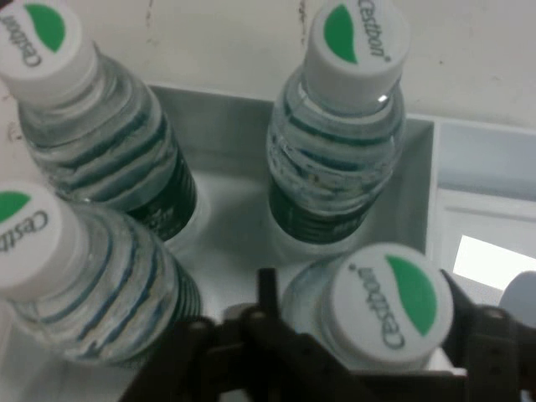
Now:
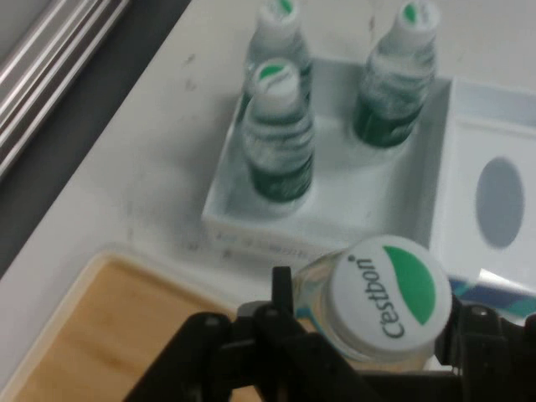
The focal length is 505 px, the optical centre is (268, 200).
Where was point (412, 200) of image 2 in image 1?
hidden
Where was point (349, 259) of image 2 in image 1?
moved
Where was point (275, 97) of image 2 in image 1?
[1, 285]
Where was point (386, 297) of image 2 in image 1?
moved
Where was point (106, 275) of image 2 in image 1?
out of view
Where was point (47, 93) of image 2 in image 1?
out of view
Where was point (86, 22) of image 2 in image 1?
out of view
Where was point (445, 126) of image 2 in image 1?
[425, 212]
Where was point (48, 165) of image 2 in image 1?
out of view
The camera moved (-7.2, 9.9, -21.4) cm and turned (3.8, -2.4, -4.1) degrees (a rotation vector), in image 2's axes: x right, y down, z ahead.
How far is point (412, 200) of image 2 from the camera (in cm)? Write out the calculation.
Same point in image 1: hidden, so can't triangulate
Depth ≈ 51.5 cm
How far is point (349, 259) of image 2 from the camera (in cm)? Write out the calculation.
Same point in image 1: it moved, so can't triangulate
Depth ≈ 14.8 cm
